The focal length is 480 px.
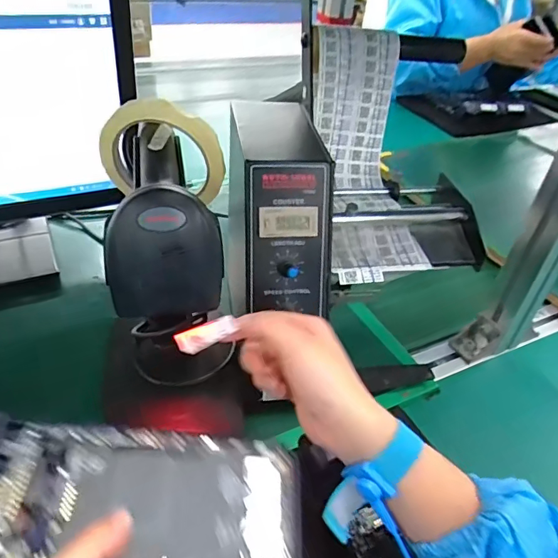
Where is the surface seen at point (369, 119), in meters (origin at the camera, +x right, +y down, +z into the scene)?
(0.090, -0.158, 0.476)

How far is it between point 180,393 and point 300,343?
0.626ft

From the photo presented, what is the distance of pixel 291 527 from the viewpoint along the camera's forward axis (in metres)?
0.256

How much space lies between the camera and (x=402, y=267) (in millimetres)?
425

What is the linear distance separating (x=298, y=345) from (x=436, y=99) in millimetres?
1139

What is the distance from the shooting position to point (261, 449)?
282 mm

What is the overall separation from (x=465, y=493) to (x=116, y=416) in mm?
295

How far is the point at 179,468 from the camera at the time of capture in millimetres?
265

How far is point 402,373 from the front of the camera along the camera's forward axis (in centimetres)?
50.8

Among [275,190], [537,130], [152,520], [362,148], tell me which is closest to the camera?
[152,520]

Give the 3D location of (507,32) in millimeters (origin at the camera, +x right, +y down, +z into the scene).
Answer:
(496, -534, 1039)

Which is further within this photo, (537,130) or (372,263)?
(537,130)

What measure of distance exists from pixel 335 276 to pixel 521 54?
101.6 centimetres

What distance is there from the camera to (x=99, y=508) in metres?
0.242

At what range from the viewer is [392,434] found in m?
0.303

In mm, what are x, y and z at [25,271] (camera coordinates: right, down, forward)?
(-326, -10, 616)

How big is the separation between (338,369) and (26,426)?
0.185 meters

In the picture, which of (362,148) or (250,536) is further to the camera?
(362,148)

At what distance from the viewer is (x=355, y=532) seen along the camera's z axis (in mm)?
368

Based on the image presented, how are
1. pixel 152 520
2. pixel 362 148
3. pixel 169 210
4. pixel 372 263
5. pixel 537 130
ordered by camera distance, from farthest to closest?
pixel 537 130
pixel 362 148
pixel 372 263
pixel 169 210
pixel 152 520

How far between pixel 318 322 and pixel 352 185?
20.7 cm

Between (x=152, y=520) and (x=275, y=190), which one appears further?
(x=275, y=190)

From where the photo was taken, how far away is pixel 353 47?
45.1 cm
